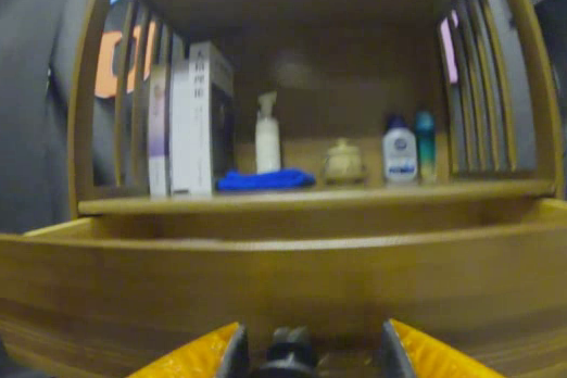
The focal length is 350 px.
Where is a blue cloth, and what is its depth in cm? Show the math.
Location: (290, 177)
Endpoints: (217, 181), (313, 177)
Apparent span = √((313 − 217)² + (181 − 177)²) = 96 px
Physical span ≈ 13.6 cm
Depth = focal length × physical span ÷ apparent span = 350 × 13.6 ÷ 96 = 49.6 cm
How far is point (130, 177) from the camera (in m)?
0.46
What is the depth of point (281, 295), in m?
0.14
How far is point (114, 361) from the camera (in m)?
0.15
